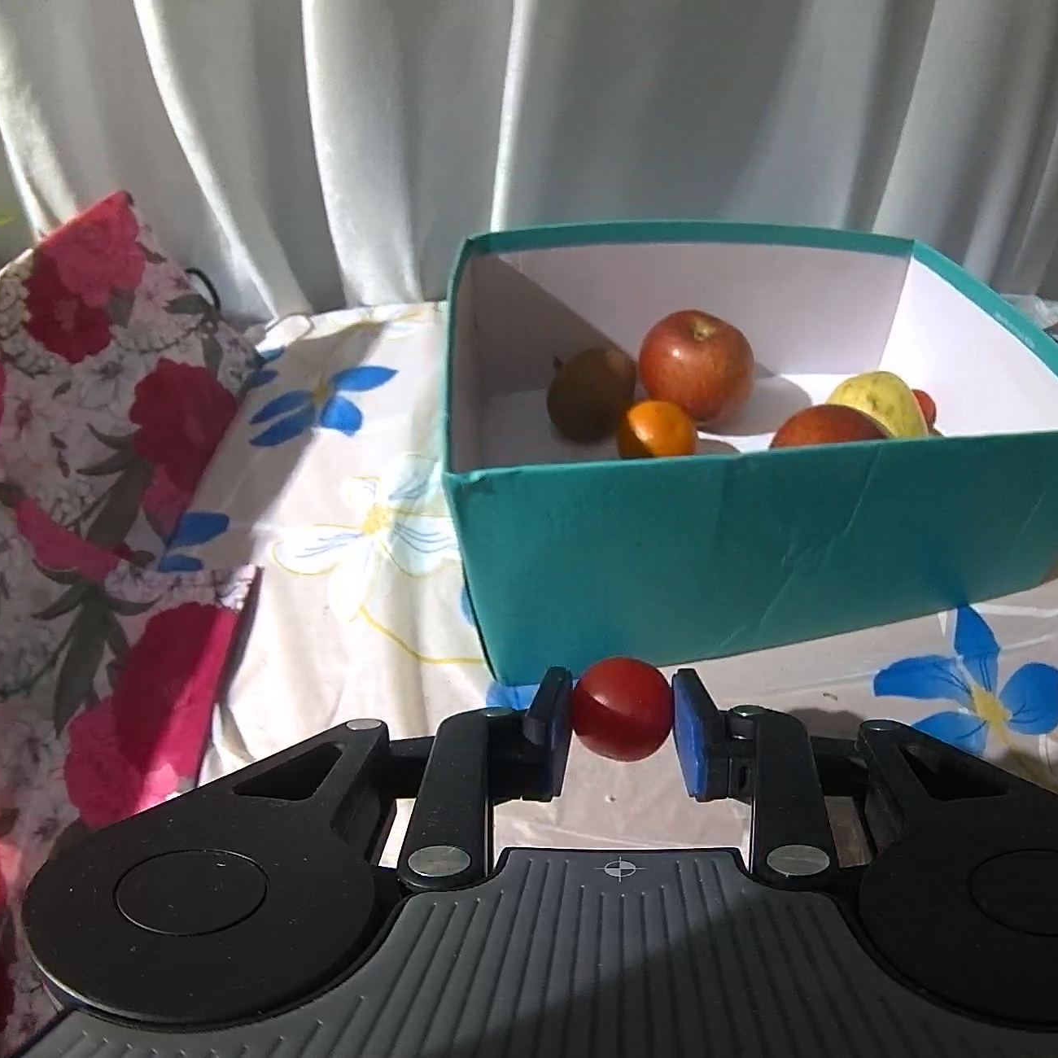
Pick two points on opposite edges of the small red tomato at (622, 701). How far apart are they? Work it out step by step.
Actual span ≈ 2.3 cm
Edge pixels: (622, 657), (622, 760)
Apparent span = 760 - 657 = 103 px
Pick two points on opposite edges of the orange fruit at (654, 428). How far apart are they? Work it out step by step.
Actual span ≈ 3.8 cm
Edge pixels: (617, 430), (695, 426)
Apparent span = √((695 - 617)² + (430 - 426)²) = 78 px
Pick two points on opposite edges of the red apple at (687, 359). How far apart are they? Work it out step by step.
Actual span ≈ 6.5 cm
Edge pixels: (645, 336), (749, 393)
Apparent span = √((749 - 645)² + (393 - 336)²) = 119 px
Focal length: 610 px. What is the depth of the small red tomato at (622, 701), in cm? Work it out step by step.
Depth = focal length · actual span / apparent span = 610 · 2.3 / 103 = 13.6 cm
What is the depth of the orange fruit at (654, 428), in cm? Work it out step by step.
Depth = focal length · actual span / apparent span = 610 · 3.8 / 78 = 29.7 cm
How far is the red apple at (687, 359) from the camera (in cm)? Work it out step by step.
Depth = focal length · actual span / apparent span = 610 · 6.5 / 119 = 33.3 cm
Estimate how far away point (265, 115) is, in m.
0.33
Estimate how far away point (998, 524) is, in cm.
21.7
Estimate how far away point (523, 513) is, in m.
0.17
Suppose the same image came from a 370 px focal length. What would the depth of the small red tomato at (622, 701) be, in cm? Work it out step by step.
Depth = focal length · actual span / apparent span = 370 · 2.3 / 103 = 8.3 cm
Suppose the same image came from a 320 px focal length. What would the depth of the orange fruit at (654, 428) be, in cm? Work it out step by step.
Depth = focal length · actual span / apparent span = 320 · 3.8 / 78 = 15.6 cm
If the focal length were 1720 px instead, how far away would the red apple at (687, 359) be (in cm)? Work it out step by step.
Depth = focal length · actual span / apparent span = 1720 · 6.5 / 119 = 93.9 cm
